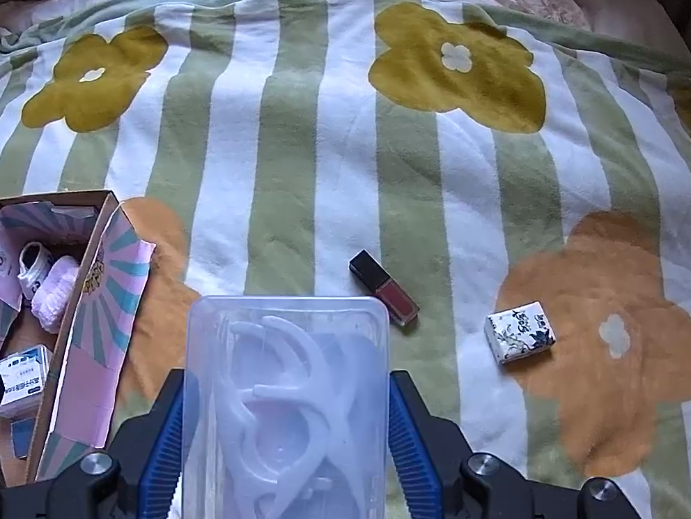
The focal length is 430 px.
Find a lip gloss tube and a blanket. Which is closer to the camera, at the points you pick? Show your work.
Lip gloss tube: pixel (373, 276), depth ≈ 40.0 cm
Blanket: pixel (276, 128), depth ≈ 48.0 cm
Comparison: 40.0 < 48.0
Closer to the camera: lip gloss tube
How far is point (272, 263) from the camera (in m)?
0.435
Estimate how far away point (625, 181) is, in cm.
35.7
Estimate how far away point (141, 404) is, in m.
0.373
